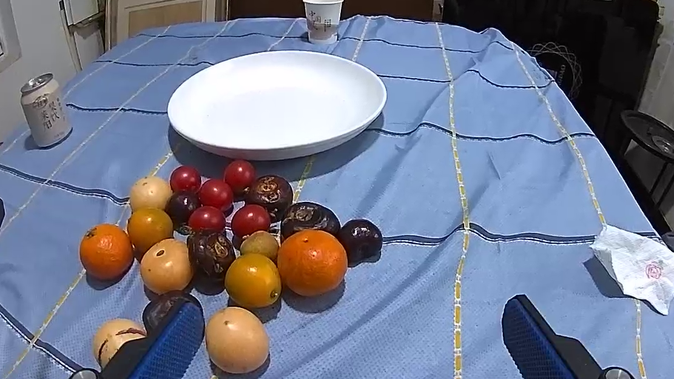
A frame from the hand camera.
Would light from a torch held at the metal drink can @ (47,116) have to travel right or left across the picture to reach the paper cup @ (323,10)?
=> right
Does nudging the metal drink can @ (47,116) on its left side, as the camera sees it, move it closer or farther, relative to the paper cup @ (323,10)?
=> closer
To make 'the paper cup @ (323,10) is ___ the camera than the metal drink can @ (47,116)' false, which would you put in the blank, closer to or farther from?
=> closer to
